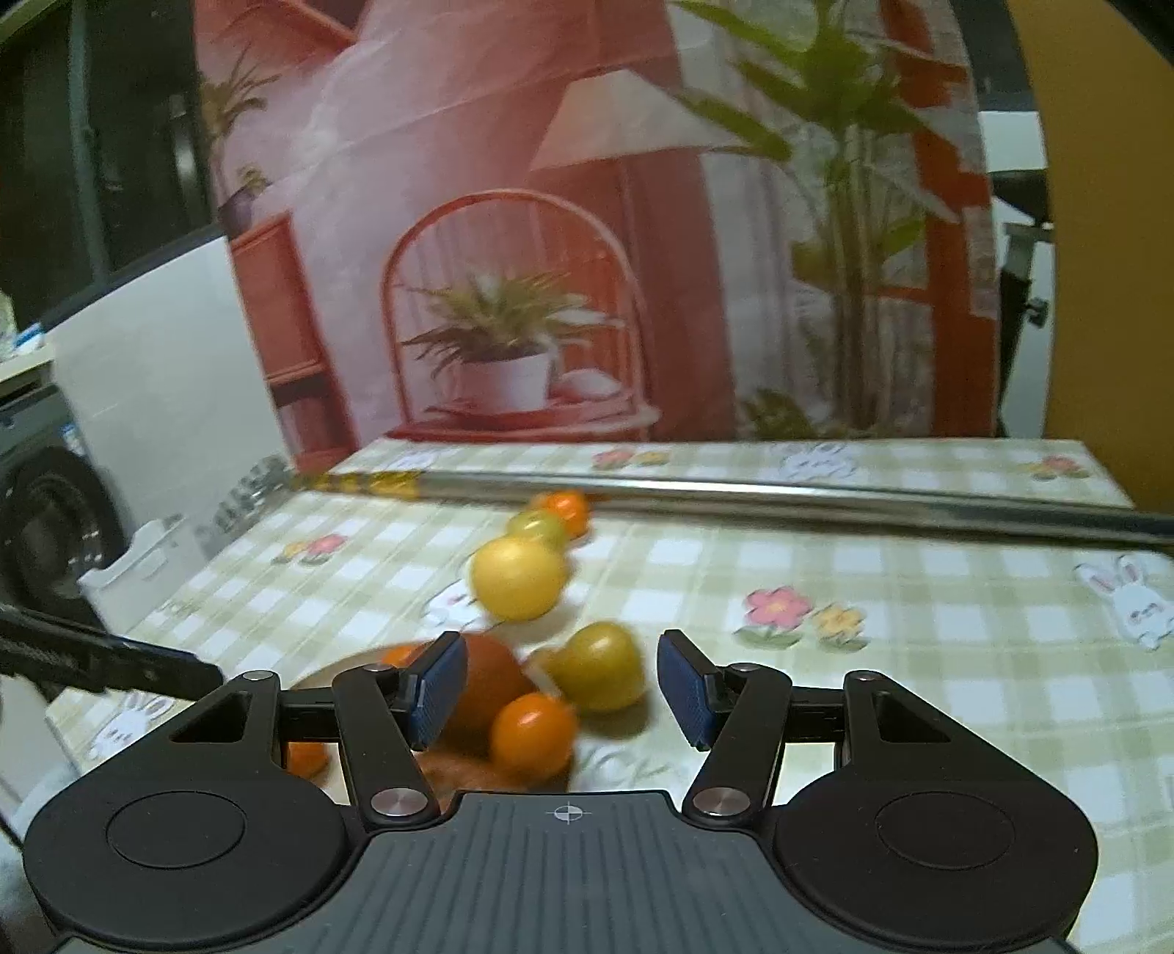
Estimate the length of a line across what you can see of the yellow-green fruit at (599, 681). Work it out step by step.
Real size ~ 4.5 cm
Edge pixels: (574, 633), (615, 712)
Apparent size = sqrt((615 - 574)**2 + (712 - 633)**2) = 89 px
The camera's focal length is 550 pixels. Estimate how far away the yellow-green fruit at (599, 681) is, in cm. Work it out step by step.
Depth = focal length * real size / apparent size = 550 * 4.5 / 89 = 27.8 cm
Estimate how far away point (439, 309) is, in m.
0.79
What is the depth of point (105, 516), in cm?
117.0
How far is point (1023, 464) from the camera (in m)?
0.38
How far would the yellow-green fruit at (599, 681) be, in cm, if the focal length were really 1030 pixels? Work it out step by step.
Depth = focal length * real size / apparent size = 1030 * 4.5 / 89 = 52.1 cm
